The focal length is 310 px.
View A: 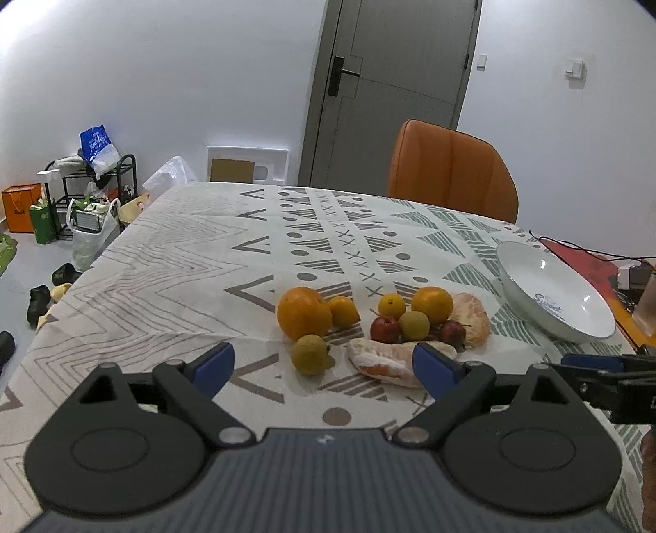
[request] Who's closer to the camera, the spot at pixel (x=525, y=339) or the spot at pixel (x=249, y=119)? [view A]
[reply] The spot at pixel (x=525, y=339)
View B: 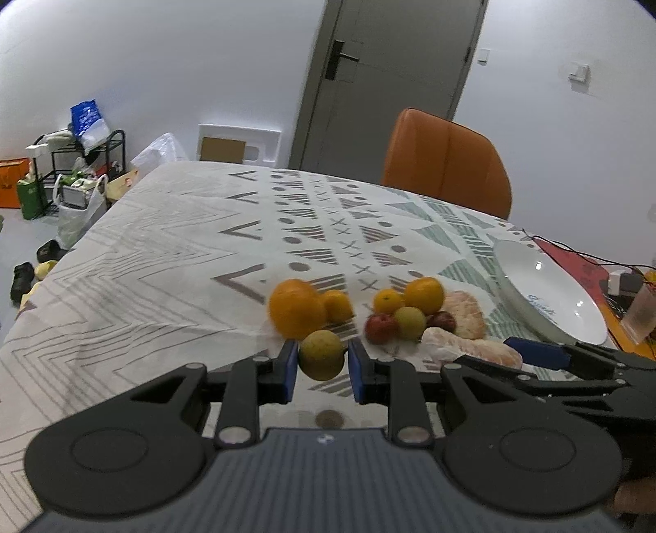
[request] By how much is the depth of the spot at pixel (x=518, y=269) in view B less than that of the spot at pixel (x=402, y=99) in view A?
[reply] 43.5 in
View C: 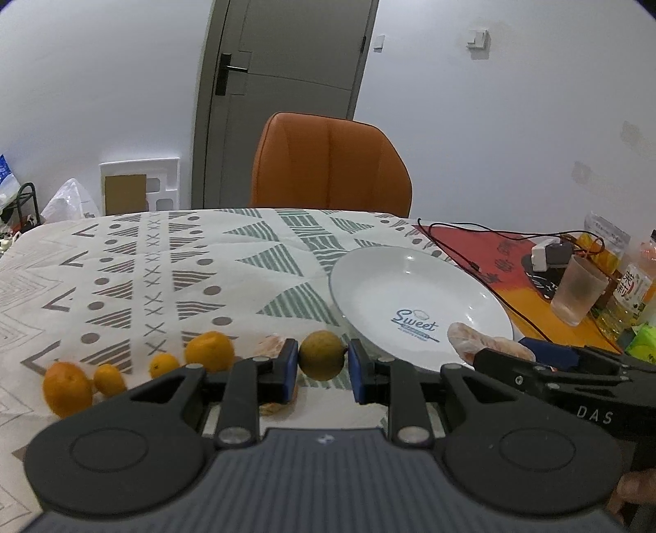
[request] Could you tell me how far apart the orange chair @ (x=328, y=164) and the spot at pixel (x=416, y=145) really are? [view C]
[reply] 24.8 in
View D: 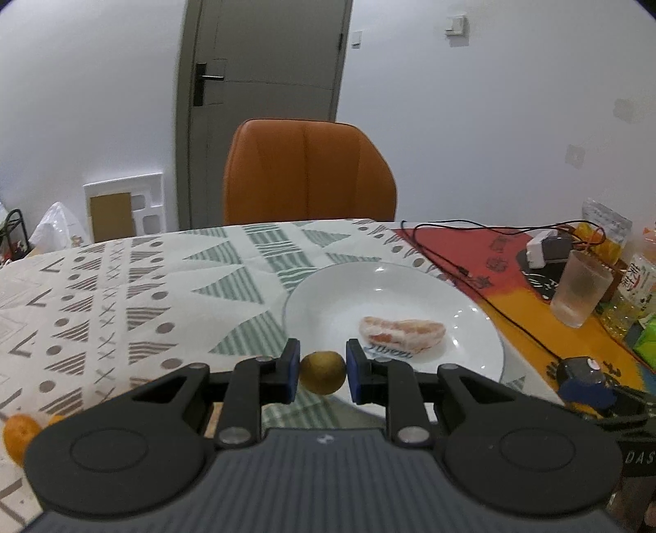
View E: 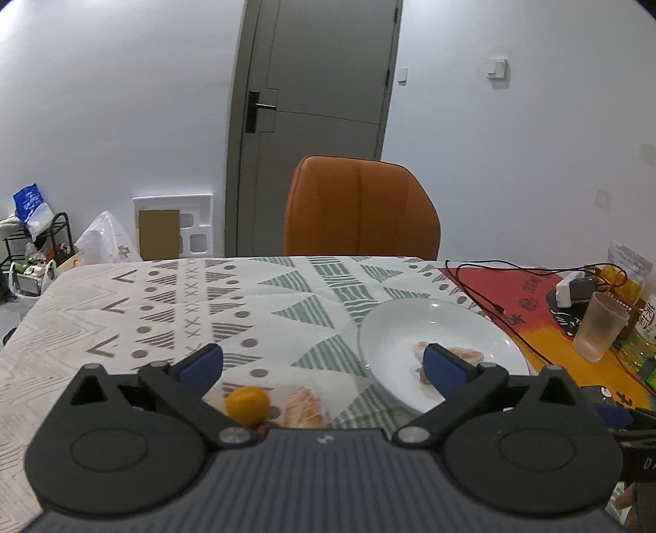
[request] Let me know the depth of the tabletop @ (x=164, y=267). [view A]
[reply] 10.5 in
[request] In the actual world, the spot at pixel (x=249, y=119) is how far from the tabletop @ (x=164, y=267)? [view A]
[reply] 58.0 in
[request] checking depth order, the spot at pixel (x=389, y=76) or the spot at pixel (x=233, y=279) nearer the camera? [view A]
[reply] The spot at pixel (x=233, y=279)
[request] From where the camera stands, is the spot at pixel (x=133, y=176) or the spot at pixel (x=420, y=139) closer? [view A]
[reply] The spot at pixel (x=420, y=139)
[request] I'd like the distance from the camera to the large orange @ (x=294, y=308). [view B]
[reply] 7.7 in
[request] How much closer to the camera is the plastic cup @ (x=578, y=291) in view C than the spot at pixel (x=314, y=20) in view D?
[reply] 33.8 in
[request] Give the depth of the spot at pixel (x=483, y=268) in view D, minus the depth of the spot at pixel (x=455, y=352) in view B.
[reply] 12.3 in
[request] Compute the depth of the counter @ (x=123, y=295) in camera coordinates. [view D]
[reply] 11.1 in
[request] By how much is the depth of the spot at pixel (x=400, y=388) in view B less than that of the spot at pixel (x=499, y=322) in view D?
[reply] 10.4 in
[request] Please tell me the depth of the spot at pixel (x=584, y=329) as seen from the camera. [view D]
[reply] 13.8 in
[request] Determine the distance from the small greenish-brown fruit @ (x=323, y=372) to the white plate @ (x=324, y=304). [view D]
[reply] 6.8 in
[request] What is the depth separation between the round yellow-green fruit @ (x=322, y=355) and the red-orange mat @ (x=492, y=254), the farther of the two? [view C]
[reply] 17.0 in
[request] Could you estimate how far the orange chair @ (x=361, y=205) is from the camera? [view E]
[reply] 32.6 in
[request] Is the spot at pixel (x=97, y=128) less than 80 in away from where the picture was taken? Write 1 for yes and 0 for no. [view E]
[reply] 1
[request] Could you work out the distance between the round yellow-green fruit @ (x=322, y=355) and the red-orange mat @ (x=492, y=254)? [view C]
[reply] 22.1 in
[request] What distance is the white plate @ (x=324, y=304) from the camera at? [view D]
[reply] 11.7 in
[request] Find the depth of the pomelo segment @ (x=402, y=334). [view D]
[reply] 10.6 in
